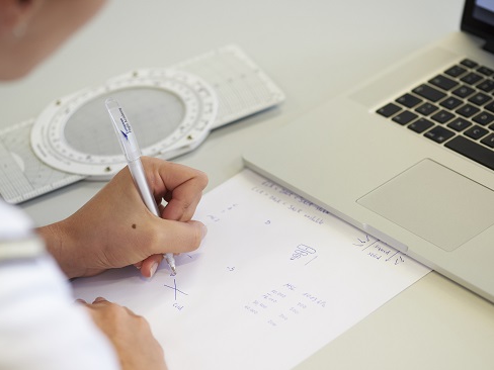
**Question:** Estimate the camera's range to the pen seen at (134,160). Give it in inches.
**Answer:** The distance from the camera to the pen seen at (134,160) is 30.7 inches.

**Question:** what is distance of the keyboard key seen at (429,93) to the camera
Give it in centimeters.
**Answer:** The keyboard key seen at (429,93) appears at a camera distance of 87.8 centimeters.

